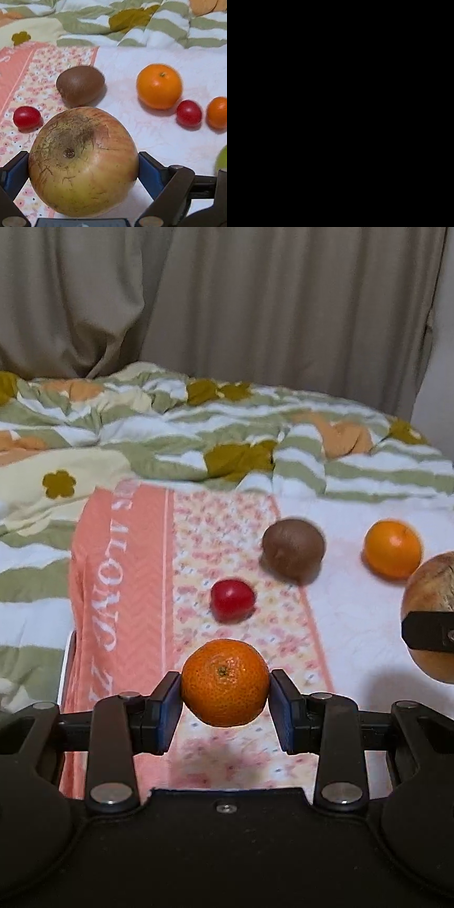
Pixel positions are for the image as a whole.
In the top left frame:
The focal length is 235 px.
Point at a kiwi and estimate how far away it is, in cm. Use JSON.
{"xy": [80, 86], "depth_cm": 28.6}
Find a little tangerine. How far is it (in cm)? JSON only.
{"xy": [220, 113], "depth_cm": 22.9}
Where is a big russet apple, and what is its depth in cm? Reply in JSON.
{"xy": [83, 160], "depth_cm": 11.0}
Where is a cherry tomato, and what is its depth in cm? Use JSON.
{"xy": [189, 113], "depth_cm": 24.5}
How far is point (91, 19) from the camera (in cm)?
78.8
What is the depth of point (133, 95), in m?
0.304
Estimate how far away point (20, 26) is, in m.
0.779
